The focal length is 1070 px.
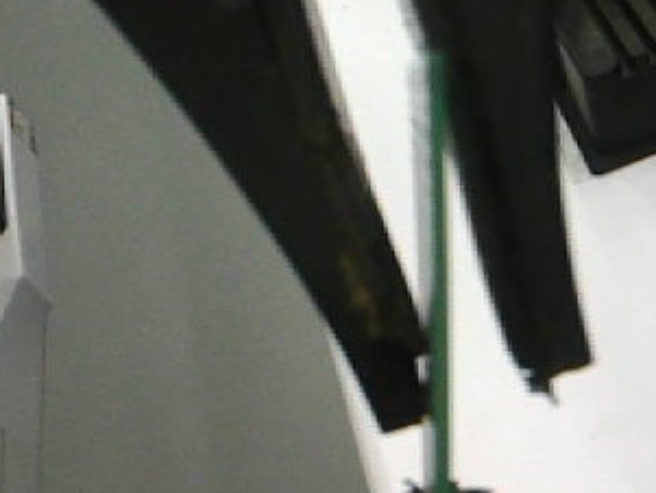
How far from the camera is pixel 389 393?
0.388ft

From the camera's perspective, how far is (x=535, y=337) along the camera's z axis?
10.9 cm

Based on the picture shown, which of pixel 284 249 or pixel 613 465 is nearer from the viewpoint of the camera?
pixel 284 249

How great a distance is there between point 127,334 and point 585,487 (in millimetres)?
1124

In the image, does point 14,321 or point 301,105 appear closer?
point 301,105

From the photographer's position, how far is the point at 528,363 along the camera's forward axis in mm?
112

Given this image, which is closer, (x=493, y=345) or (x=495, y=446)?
(x=495, y=446)

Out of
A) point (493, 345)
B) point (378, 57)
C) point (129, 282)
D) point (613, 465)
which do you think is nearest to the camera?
point (613, 465)

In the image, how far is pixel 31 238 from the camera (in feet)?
1.56

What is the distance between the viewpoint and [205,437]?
125.0 centimetres

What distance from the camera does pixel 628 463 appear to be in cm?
30.5

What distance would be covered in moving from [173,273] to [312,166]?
132.0cm

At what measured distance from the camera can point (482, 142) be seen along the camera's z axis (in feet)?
0.34

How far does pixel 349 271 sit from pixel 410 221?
0.28 metres

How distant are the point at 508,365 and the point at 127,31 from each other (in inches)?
9.97

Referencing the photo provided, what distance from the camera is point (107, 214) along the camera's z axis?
1.51m

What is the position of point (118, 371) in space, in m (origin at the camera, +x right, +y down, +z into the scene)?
(-0.257, 0.155, 1.350)

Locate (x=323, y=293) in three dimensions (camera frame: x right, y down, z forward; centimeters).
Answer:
(0.0, 0.5, 11.3)

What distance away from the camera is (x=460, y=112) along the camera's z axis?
0.10 metres

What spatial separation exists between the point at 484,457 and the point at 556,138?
232 mm

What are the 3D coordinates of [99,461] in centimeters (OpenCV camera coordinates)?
(-26.7, 25.2, 128.3)

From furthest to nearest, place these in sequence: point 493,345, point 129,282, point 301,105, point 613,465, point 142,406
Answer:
point 129,282 > point 142,406 > point 493,345 > point 613,465 > point 301,105

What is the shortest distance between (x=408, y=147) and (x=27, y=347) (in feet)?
0.60
